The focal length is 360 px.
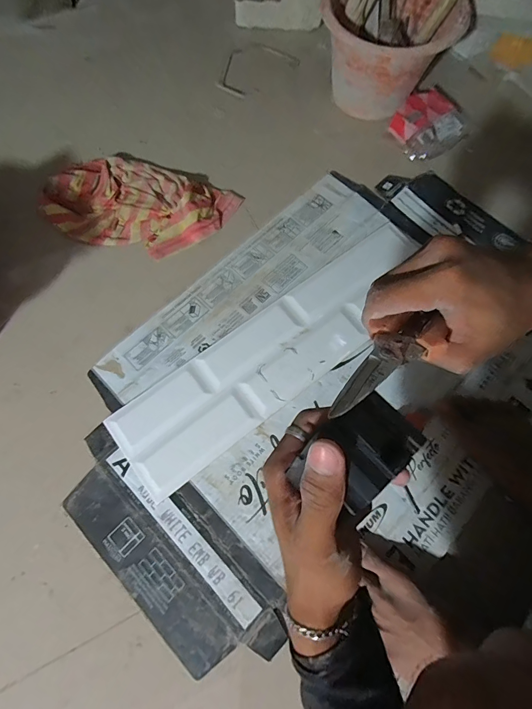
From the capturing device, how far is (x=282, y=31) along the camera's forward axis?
77.2 cm

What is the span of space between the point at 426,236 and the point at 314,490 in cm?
60.7

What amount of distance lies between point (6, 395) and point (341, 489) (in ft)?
1.86

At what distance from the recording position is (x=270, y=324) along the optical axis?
0.59 meters

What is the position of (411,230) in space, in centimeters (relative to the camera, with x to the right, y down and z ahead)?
(26.7, -22.7, 66.3)

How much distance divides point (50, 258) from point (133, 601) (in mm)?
651

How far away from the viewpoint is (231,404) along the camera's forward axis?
550 mm

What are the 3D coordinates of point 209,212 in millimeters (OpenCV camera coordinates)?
(-101, -254, 644)

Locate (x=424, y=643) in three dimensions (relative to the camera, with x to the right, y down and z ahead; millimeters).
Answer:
(190, 345, 432)

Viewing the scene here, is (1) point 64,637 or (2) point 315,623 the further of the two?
(1) point 64,637

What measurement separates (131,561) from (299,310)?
442 millimetres

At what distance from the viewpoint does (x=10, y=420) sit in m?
0.54

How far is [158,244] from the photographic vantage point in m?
0.63

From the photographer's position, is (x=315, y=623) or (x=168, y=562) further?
(x=168, y=562)

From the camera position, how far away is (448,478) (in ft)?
1.77

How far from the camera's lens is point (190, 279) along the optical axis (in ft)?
2.08

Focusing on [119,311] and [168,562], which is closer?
[168,562]

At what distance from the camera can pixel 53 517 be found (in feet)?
1.67

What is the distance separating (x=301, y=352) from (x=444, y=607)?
39.2 centimetres

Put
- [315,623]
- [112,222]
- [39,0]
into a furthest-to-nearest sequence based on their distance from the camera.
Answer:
[39,0], [112,222], [315,623]

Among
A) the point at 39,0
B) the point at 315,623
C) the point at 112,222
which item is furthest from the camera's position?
the point at 39,0

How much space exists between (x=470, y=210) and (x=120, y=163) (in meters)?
0.66

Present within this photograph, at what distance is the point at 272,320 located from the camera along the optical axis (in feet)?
1.94
